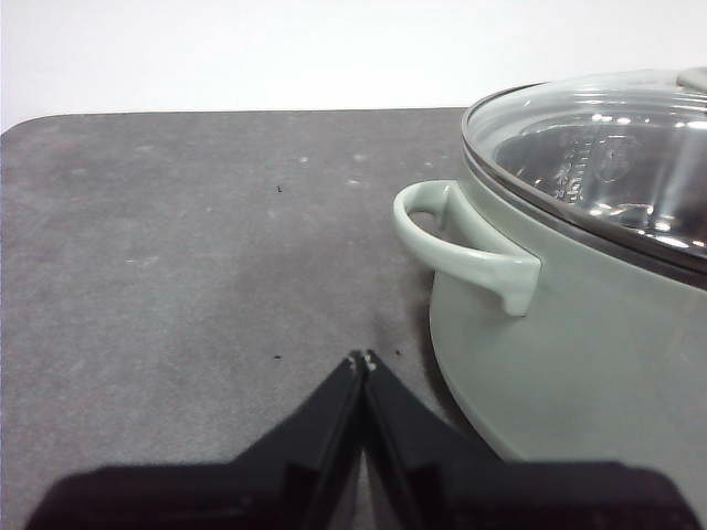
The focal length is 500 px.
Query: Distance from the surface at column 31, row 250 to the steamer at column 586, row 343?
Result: Approximately 16.2 inches.
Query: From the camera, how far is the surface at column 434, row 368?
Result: The surface at column 434, row 368 sits about 11.8 inches away.
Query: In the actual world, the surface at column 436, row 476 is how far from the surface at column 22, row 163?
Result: Estimated: 25.1 inches.
